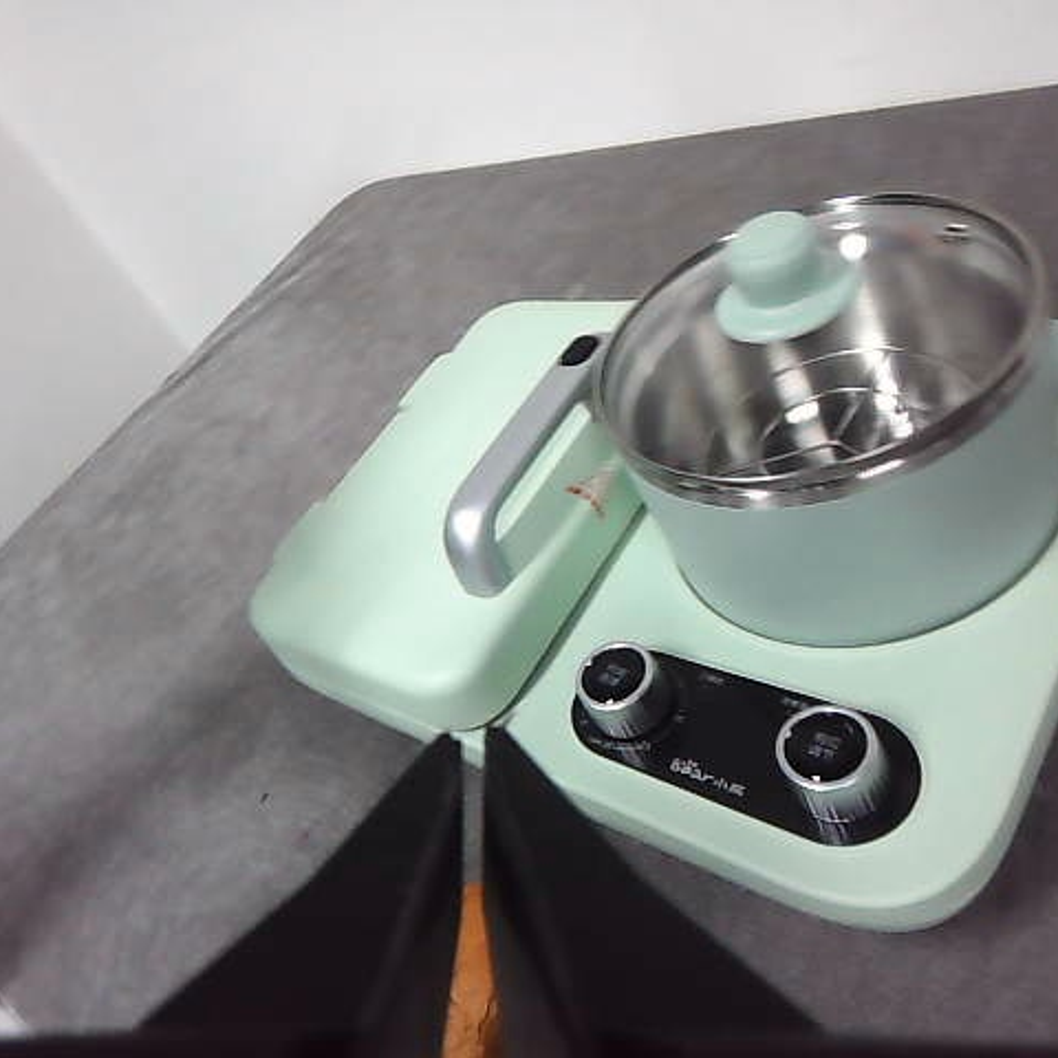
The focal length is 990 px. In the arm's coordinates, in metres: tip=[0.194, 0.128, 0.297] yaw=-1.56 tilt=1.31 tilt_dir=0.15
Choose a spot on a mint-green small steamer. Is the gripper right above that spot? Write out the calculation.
Mint-green small steamer: at (869, 532)
Where the gripper would land: below the picture
Gap right in the picture: about 0.068 m
Gap up in the picture: about 0.179 m
Picture right, in the arm's axes = (cos(yaw), sin(yaw)) = (cos(-1.56), sin(-1.56)) = (0.011, -1.000)
Picture up, in the arm's axes = (-sin(yaw), cos(yaw)) = (1.000, 0.011)
Move = gap right * picture right + gap up * picture up = 0.068 * (0.011, -1.000) + 0.179 * (1.000, 0.011) = (0.180, -0.066) m
New position = tip + move = (0.194, 0.128) + (0.180, -0.066) = (0.374, 0.062) m
Length of the move = sqrt(0.180^2 + (-0.066)^2) = 0.192 m
Lined up (within 0.02 m)? 0.192 >= 0.02, so no
